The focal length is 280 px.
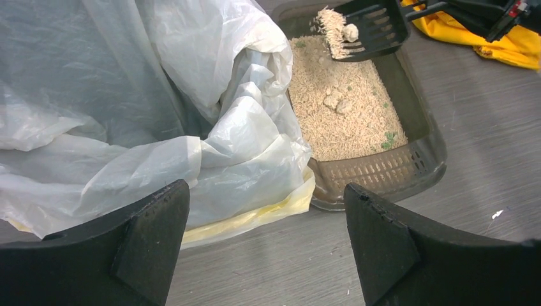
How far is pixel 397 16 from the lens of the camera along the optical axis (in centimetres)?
39.2

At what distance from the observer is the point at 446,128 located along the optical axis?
1.719ft

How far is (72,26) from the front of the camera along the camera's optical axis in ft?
0.836

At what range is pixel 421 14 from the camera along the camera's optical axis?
0.384m

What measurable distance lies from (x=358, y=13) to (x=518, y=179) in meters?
0.427

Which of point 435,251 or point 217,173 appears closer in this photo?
point 435,251

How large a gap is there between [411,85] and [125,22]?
0.423m

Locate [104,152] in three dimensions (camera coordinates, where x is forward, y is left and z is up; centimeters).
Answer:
(21.6, 13.0, 0.2)

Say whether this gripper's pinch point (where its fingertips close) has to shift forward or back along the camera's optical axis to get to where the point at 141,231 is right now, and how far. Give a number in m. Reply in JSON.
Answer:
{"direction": "back", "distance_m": 0.056}

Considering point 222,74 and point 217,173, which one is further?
point 222,74

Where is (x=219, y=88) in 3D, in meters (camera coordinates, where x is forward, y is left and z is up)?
(0.222, 0.041, 0.053)

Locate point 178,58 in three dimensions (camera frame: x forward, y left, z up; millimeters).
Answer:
(247, 83, 87)

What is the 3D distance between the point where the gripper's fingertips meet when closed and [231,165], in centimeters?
4.7

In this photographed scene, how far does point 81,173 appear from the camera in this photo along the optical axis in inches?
6.68

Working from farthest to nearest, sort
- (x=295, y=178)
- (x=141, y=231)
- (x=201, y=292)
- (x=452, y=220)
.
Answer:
(x=452, y=220)
(x=201, y=292)
(x=295, y=178)
(x=141, y=231)

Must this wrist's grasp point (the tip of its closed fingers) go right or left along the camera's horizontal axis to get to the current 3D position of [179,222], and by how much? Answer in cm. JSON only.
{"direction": "left", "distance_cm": 4.1}

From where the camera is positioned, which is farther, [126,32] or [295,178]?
[126,32]

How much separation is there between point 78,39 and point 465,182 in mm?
602

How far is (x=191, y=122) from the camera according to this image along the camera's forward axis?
0.398 metres

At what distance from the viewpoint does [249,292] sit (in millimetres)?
382

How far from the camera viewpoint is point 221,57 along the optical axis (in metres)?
0.206

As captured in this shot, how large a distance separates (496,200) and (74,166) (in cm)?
61.6

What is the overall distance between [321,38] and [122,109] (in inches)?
15.19

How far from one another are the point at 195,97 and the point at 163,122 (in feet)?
0.460

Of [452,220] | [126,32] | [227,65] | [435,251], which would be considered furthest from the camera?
[452,220]

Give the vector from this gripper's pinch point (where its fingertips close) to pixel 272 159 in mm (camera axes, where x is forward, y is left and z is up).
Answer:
(64, -4, 14)

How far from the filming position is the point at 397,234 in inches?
3.40
